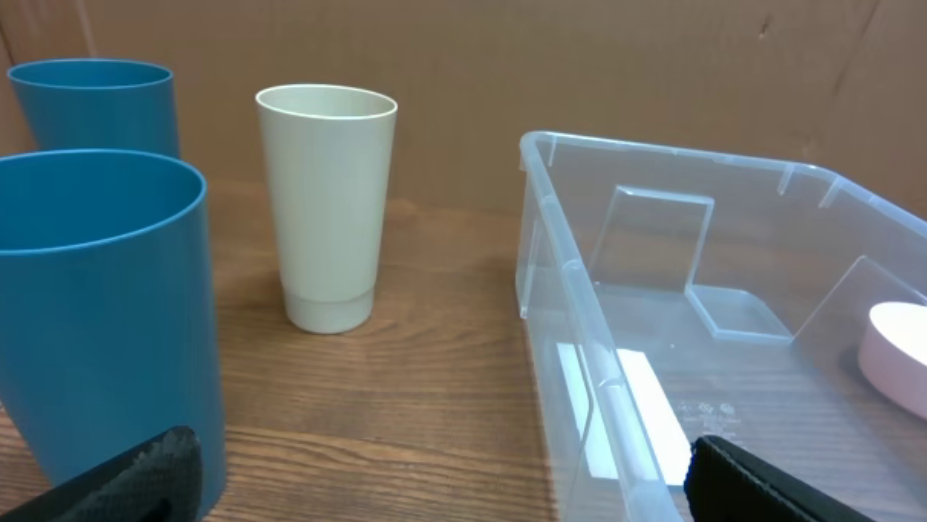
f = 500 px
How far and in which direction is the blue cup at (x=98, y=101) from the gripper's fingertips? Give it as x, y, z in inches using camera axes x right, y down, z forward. (-8.1, -5.4, 7.7)
